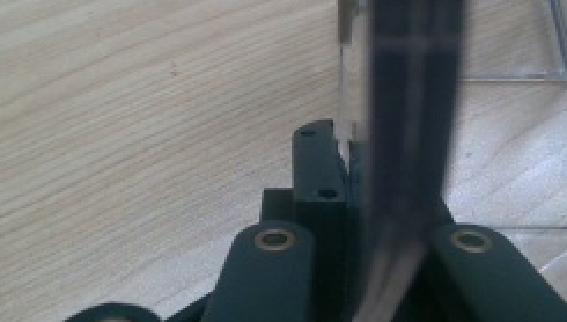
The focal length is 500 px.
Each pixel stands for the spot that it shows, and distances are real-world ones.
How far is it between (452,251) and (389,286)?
11 mm

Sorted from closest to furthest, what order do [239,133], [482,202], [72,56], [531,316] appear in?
[531,316]
[482,202]
[239,133]
[72,56]

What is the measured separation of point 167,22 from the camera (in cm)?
20.2

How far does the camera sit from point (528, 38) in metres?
0.181

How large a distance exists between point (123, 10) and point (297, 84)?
81 mm

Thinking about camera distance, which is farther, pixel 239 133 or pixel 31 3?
pixel 31 3

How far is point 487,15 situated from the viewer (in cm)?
18.8

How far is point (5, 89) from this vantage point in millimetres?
195

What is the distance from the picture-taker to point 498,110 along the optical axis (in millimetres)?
169

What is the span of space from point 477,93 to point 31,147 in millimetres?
159

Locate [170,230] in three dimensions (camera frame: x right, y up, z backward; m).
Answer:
(-0.036, -0.022, -0.162)

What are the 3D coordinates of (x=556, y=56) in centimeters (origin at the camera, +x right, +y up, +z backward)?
(9.9, 3.8, -17.6)

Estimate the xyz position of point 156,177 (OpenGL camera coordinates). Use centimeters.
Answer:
(-4.3, -0.6, -17.2)

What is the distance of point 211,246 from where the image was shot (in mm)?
159

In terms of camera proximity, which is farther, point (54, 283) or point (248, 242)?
point (54, 283)

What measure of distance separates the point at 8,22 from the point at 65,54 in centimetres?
3.4

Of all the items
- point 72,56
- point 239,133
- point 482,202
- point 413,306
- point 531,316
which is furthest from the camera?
point 72,56

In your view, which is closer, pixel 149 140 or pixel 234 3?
pixel 149 140

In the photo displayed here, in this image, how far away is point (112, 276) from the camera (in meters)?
0.158

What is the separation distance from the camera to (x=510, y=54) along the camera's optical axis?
179 mm

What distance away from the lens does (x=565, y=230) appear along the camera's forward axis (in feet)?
0.487

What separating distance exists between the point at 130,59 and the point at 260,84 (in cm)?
5.3

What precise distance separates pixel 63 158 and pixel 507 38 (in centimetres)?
16.6
